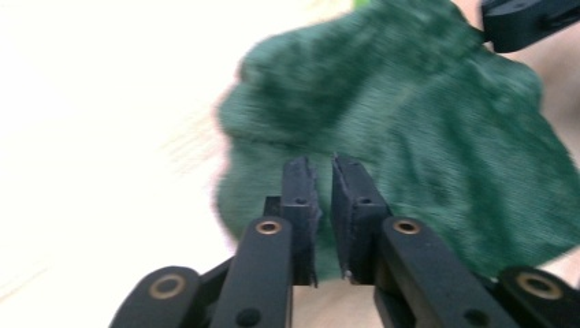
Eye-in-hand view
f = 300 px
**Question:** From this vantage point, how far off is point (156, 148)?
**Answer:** Roughly 17 centimeters from the viewpoint.

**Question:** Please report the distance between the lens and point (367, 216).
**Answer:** Approximately 7 centimeters.

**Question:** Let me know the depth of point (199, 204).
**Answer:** Estimated at 15 centimeters.

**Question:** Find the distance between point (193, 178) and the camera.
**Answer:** I'd say 16 centimeters.

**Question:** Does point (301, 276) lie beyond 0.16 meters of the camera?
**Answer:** nope

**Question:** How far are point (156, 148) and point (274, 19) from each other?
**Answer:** roughly 13 centimeters

